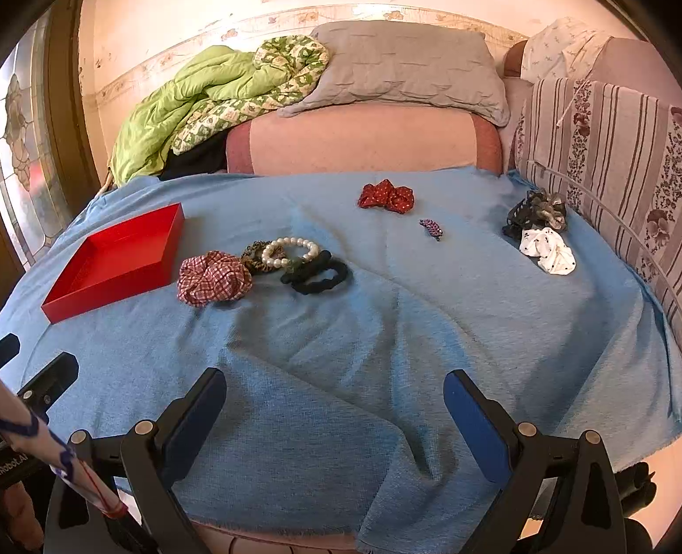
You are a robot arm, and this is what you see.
Tell me which of the blue cloth located at x=384, y=333 and the red dotted scrunchie located at x=386, y=196 sits nearer to the lens. blue cloth
Could you estimate how much farther the spot at pixel x=385, y=159 is from the camera than the empty red tray located at x=116, y=263? Answer in mm. 324
How long would a straight line from the small purple clip located at x=432, y=228 to the spot at pixel x=207, y=250 be? Answer in mm. 318
Between the red-checked scrunchie located at x=214, y=278 and the white scrunchie located at x=548, y=251, how far is it? Answer in mm. 384
depth from camera for the red-checked scrunchie located at x=214, y=278
Answer in mm. 236
Give the depth of the black scrunchie located at x=315, y=274 relative to the camera. Answer in mm. 287
